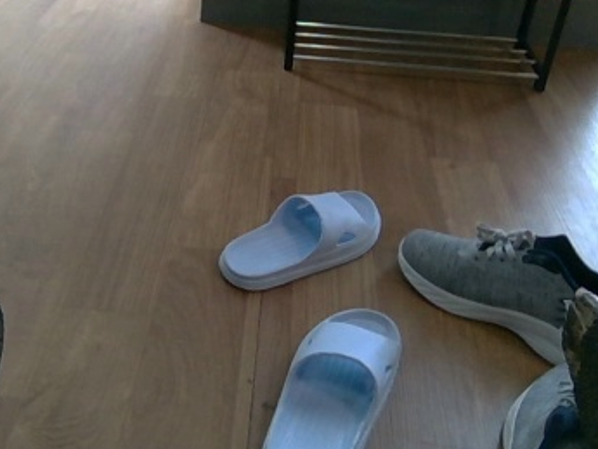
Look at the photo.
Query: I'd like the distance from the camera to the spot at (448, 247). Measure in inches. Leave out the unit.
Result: 32.0
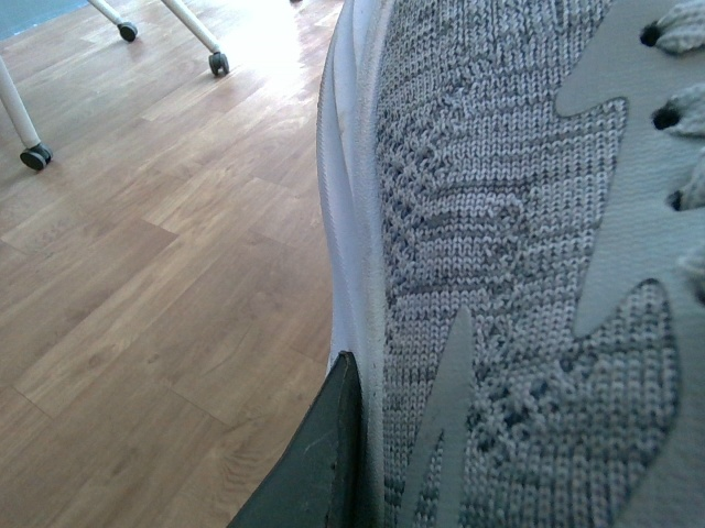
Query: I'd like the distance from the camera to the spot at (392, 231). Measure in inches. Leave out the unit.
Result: 3.3
